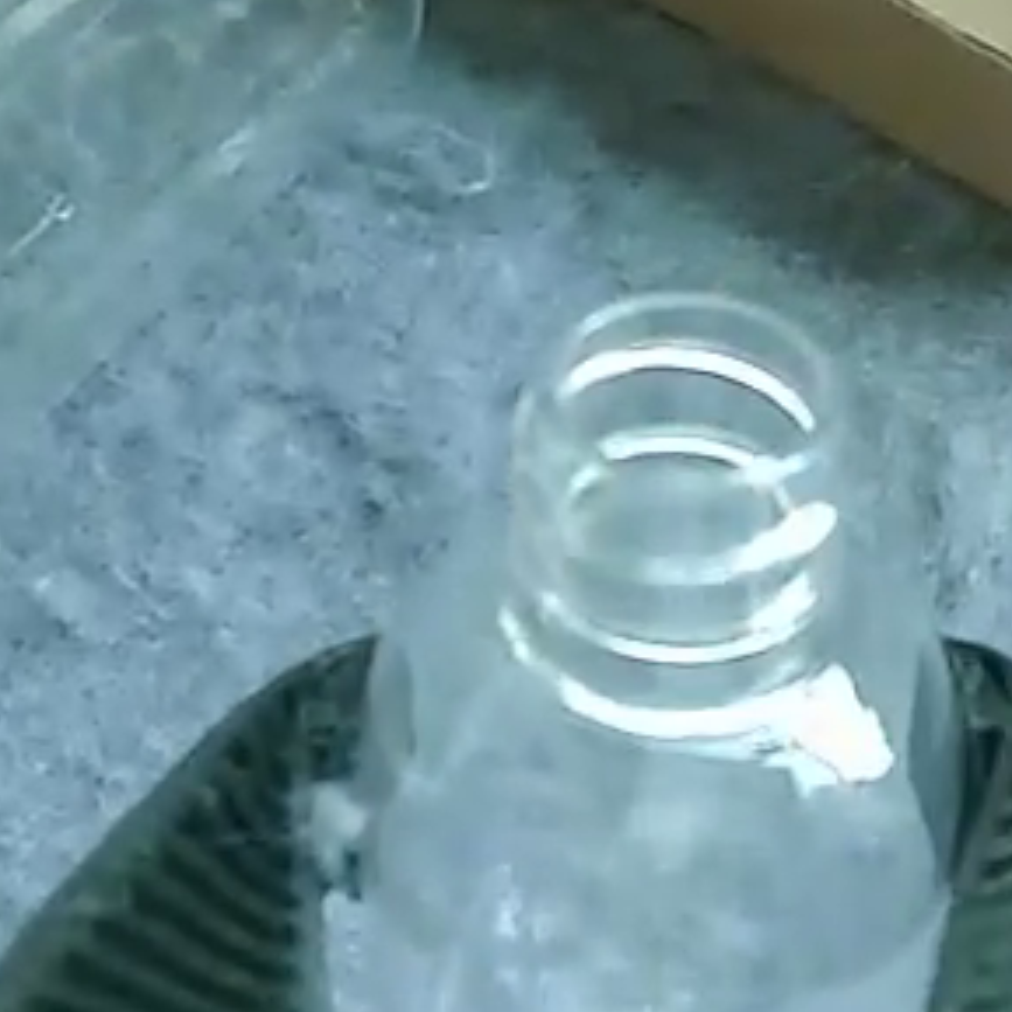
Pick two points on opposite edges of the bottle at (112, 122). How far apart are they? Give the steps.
Real size ≈ 4.6 cm
Edges: (11, 0), (212, 242)
Size in the image = √((212 - 11)² + (242 - 0)²) = 315 px
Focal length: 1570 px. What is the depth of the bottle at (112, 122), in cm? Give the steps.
Depth = focal length × real size / size in the image = 1570 × 4.6 / 315 = 22.9 cm
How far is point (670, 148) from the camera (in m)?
0.230
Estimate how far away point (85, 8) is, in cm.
22.6
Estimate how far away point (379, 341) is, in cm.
21.7
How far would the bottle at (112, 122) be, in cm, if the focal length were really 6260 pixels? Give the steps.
Depth = focal length × real size / size in the image = 6260 × 4.6 / 315 = 91.4 cm
